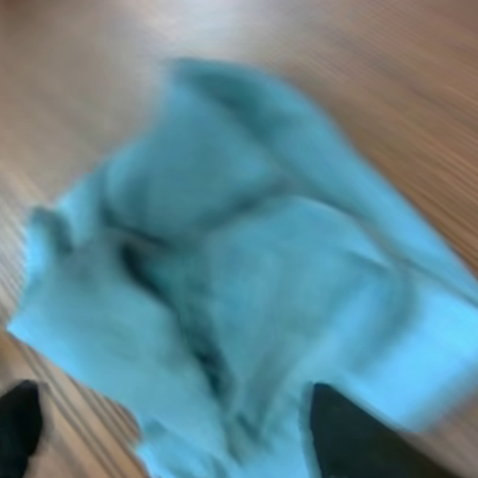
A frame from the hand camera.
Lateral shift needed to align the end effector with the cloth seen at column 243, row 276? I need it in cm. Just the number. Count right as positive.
3.6

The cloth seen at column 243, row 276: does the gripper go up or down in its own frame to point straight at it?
down

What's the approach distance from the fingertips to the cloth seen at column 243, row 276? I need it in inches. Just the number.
5.3

